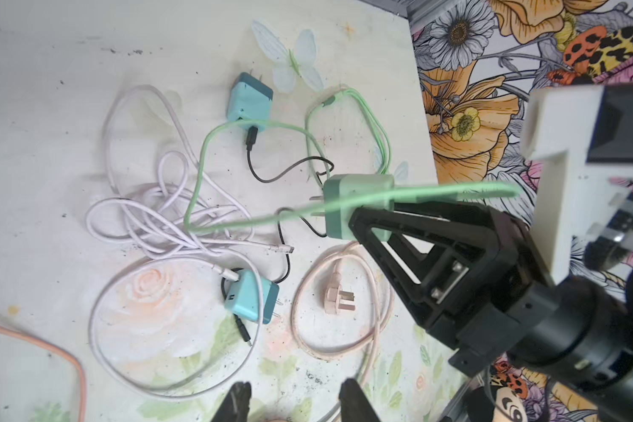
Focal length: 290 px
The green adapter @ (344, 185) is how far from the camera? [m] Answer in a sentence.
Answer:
The camera is separated from the green adapter @ (344, 185) by 0.194 metres.
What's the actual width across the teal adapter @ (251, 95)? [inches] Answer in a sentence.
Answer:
Side to side, the width of the teal adapter @ (251, 95) is about 1.7 inches.
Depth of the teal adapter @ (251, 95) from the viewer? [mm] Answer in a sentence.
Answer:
From where the picture was taken, the teal adapter @ (251, 95) is about 304 millimetres away.
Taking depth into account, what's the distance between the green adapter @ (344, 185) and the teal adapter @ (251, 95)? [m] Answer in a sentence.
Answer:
The distance separating the green adapter @ (344, 185) and the teal adapter @ (251, 95) is roughly 0.173 metres.
